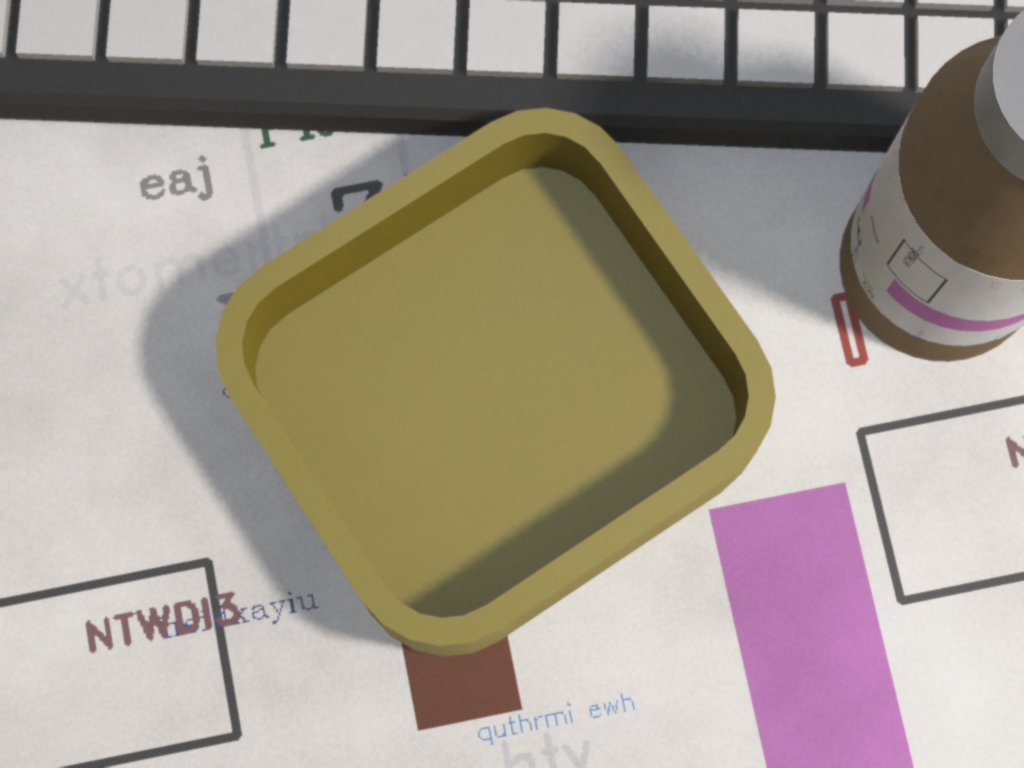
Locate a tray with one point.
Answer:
(495, 379)

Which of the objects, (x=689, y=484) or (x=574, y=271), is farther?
(x=574, y=271)

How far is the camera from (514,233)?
1.389 ft

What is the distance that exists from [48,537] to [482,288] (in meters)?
0.10

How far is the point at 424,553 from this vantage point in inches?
16.08

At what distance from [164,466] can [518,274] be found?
85 mm

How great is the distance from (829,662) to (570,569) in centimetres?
6.2

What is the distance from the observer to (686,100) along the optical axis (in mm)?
418

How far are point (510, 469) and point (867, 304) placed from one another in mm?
82

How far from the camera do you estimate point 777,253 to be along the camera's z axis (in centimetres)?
42.6

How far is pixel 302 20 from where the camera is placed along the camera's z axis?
41.9 cm

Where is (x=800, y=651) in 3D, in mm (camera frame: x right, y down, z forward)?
(59, 55, 408)

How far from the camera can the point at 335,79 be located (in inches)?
16.50

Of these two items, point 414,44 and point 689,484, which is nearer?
point 689,484

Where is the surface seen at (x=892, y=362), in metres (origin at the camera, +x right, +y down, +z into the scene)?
(0.081, -0.005, 0.421)

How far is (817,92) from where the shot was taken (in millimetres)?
419

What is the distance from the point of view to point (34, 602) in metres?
0.41
